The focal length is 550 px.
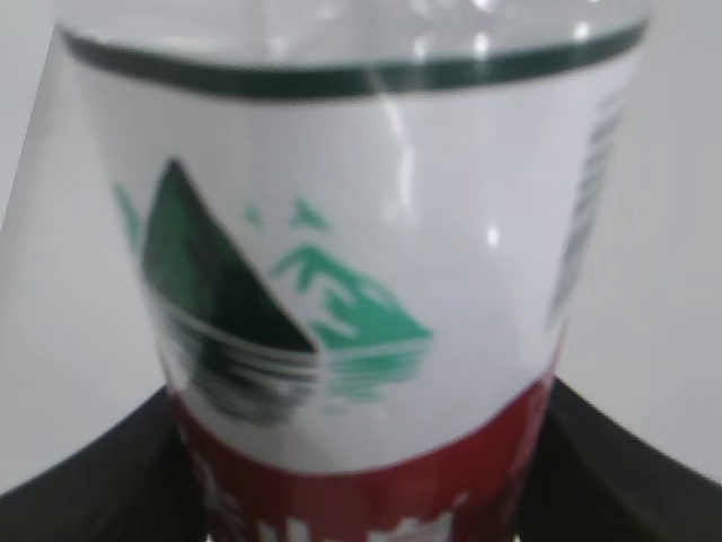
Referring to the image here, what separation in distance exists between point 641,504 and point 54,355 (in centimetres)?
37.6

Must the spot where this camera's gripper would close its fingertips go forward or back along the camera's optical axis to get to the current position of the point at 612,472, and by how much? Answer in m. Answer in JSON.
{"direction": "back", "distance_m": 0.047}

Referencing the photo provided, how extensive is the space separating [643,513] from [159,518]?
6.2cm

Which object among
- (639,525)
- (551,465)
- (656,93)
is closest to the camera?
(639,525)

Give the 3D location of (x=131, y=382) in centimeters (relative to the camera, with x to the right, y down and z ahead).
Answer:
(-14.5, 8.2, 34.7)

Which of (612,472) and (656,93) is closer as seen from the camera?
(612,472)

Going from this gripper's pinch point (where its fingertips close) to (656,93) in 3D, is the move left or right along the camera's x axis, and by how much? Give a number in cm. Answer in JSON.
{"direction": "right", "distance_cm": 15.3}

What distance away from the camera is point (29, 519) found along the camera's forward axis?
0.061 meters

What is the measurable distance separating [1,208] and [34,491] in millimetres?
376

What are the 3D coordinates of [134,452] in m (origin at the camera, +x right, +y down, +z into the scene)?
(-0.032, 0.028, 0.077)

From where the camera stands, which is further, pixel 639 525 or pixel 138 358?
pixel 138 358

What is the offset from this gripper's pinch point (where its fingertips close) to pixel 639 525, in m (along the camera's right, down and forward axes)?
(0.032, 0.006, -0.058)

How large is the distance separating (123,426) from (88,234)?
32.6cm

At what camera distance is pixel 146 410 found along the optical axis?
88mm

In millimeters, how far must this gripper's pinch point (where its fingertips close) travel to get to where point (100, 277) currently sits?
299

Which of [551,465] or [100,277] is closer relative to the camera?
[551,465]

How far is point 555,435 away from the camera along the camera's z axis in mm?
87

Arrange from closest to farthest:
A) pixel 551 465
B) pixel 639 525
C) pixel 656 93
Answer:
pixel 639 525
pixel 551 465
pixel 656 93

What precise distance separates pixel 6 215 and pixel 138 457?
371 mm

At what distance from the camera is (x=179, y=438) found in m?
0.087

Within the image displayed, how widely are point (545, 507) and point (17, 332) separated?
0.376 meters

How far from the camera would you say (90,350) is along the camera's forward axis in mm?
357

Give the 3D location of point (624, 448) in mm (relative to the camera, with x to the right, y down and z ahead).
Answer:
(38, 29, 81)

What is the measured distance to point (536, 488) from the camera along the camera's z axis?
0.096m

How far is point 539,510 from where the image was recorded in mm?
94

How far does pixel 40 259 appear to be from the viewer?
0.373 meters

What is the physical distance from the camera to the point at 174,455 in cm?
8.3
